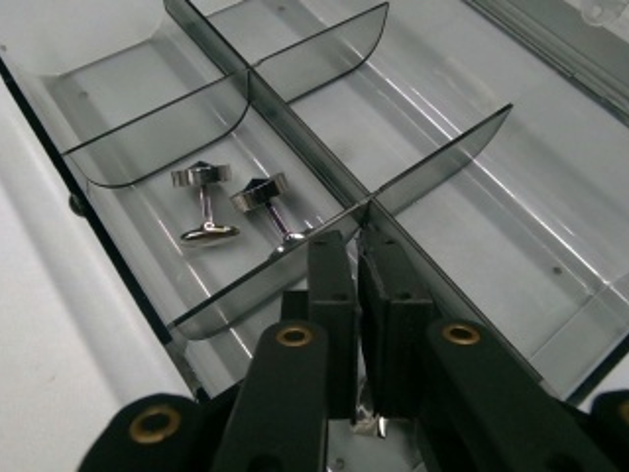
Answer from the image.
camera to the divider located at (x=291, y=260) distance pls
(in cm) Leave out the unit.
9.4

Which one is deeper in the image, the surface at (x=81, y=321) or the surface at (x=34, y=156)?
surface at (x=34, y=156)

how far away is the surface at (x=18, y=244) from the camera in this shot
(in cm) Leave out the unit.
13.0

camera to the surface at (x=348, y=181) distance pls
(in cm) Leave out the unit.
12.3

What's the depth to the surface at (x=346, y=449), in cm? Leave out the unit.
10.7

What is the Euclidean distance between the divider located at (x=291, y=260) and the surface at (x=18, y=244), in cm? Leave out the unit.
9.3

